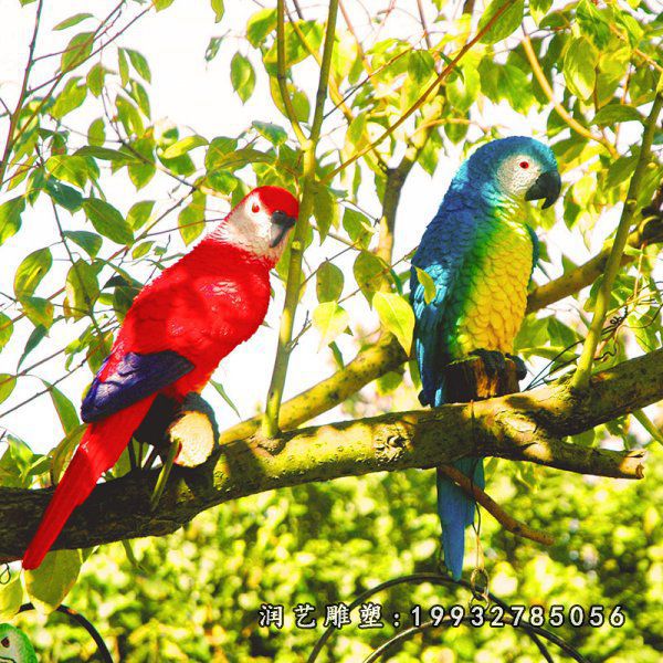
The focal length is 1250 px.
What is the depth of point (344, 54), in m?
1.272
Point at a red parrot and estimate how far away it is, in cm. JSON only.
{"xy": [176, 343], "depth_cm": 102.6}
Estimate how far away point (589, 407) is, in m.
1.008
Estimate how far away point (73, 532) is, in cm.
100.6
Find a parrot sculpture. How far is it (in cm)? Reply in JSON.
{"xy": [476, 288], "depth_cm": 125.8}
